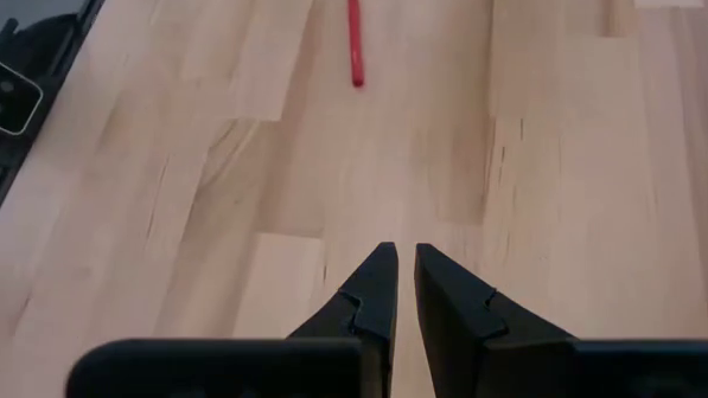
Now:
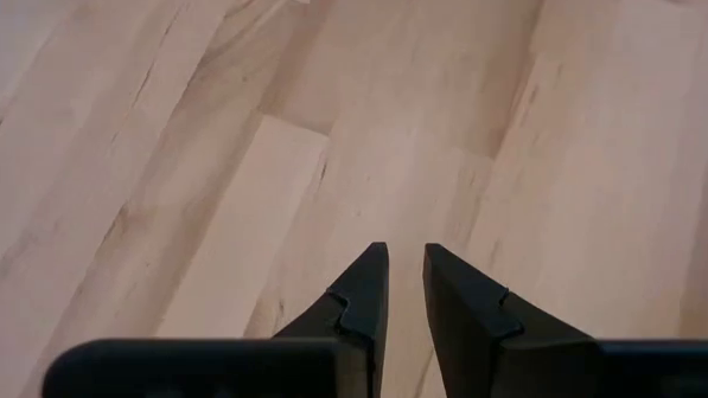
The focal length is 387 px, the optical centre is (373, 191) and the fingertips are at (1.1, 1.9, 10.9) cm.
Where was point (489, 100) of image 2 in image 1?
[462, 169]
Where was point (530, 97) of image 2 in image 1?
[501, 156]
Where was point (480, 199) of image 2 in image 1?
[478, 266]
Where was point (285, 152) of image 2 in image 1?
[285, 263]
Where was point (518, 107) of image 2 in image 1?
[491, 169]
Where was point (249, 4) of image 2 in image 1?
[228, 134]
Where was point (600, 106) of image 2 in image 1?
[569, 147]
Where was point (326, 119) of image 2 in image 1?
[316, 223]
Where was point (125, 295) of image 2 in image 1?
out of view
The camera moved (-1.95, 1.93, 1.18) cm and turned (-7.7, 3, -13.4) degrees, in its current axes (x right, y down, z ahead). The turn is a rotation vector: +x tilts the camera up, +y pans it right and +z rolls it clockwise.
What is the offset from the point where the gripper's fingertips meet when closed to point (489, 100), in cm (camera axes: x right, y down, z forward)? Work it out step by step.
Same point in image 1: (462, 169)
Lens distortion: small
Without the rotation = (462, 169) rotated by (7.7, -3, 13.4) degrees = (451, 136)
Disparity in x = 451 − 489 = -38 px
Pixels from centre = 451 − 373 = 78 px
Depth = (focal length × move right − pixels from centre × move ahead) ÷ disparity = (387 × (-1.95) − 78 × 1.18) ÷ (-38) = (-754.65 − 92.04) ÷ (-38) = -846.69 ÷ (-38) = 22.3 cm
Right of the camera = (x − centre x) × depth ÷ focal length = (489 − 373) × 22.3 ÷ 387 = 6.7 cm
Down from the camera = (y − centre y) × depth ÷ focal length = (100 − 191) × 22.3 ÷ 387 = -5.2 cm
From the fingertips = (right, down, depth) − fingertips = (6.7, -5.2, 22.3) − (1.1, 1.9, 10.9) = (5.6, -7.1, 11.4) cm
Between the fingers? no
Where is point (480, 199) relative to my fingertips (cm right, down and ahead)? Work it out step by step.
Same point in image 1: (478, 266)
Lens distortion: small
Without the rotation = (478, 266) rotated by (7.7, -3, 13.4) degrees = (441, 232)
Disparity in x = 441 − 480 = -39 px
Pixels from centre = 441 − 373 = 68 px
Depth = (focal length × move right − pixels from centre × move ahead) ÷ disparity = (387 × (-1.95) − 68 × 1.18) ÷ (-39) = (-754.65 − 80.24) ÷ (-39) = -834.89 ÷ (-39) = 21.4 cm
Right of the camera = (x − centre x) × depth ÷ focal length = (480 − 373) × 21.4 ÷ 387 = 5.9 cm
Down from the camera = (y − centre y) × depth ÷ focal length = (199 − 191) × 21.4 ÷ 387 = 0.4 cm
From the fingertips = (right, down, depth) − fingertips = (5.9, 0.4, 21.4) − (1.1, 1.9, 10.9) = (4.8, -1.5, 10.5) cm
Between the fingers? no
